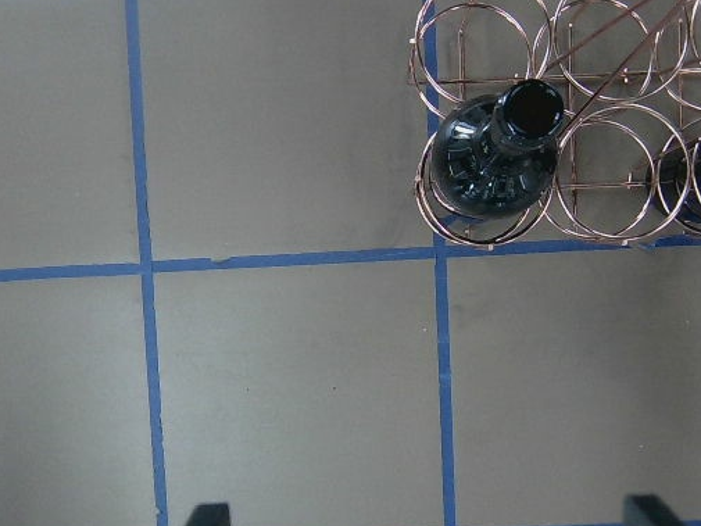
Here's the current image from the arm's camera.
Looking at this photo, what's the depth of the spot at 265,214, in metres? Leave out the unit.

0.533

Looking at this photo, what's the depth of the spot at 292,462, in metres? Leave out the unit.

0.540

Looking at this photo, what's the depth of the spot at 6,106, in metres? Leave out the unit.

0.544

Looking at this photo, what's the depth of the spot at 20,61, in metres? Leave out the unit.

0.542

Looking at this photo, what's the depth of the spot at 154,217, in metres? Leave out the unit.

0.540

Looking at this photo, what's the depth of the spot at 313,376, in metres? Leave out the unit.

0.536

